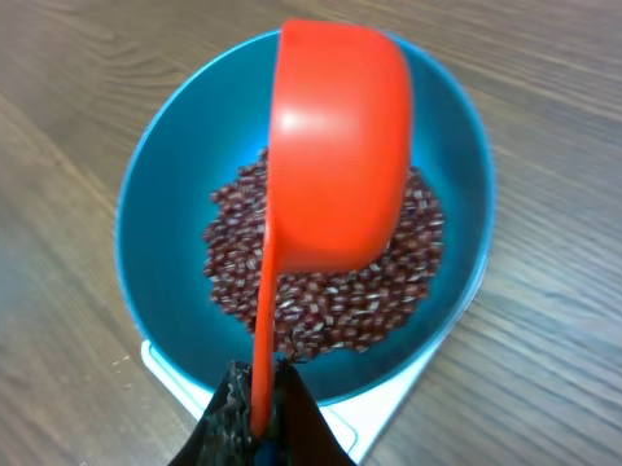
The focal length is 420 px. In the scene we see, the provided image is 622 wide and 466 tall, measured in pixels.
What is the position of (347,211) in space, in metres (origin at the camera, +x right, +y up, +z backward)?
(0.008, 0.005, -0.095)

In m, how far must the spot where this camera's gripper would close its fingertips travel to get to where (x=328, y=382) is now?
0.086

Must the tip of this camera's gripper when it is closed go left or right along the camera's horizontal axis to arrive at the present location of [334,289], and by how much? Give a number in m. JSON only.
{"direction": "right", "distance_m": 0.020}

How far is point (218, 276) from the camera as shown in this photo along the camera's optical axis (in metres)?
0.230

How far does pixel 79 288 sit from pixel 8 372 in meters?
0.097

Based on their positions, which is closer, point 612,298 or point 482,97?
point 612,298

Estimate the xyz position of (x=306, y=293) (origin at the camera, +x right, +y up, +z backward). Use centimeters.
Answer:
(-0.3, -2.9, -20.7)

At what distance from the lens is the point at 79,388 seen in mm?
302

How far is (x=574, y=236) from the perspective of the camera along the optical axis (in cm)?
23.1

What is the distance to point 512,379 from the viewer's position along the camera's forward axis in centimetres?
22.2

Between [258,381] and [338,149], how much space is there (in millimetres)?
50

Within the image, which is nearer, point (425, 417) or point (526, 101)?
point (425, 417)

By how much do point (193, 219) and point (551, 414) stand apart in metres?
0.208

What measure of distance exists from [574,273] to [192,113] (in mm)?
213

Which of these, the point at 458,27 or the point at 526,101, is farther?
the point at 458,27

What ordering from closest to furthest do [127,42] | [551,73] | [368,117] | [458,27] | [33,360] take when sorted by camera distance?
[368,117]
[551,73]
[458,27]
[33,360]
[127,42]

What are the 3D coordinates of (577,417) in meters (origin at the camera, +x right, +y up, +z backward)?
(0.126, -0.088, -0.211)

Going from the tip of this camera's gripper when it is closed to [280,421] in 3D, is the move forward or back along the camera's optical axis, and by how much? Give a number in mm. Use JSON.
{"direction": "back", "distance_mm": 23}

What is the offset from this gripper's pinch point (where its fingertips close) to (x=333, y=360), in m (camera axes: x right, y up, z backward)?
(0.019, -0.025, -0.104)

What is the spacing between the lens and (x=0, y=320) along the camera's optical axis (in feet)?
1.138

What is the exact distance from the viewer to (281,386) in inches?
3.11

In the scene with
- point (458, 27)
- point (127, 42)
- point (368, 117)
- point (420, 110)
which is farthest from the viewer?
point (127, 42)

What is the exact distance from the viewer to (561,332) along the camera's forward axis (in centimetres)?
22.2

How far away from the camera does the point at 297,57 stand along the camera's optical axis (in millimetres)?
94

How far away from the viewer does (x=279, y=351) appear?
0.686ft

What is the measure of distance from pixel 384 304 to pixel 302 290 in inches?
1.55

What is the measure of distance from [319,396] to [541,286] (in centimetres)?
14.1
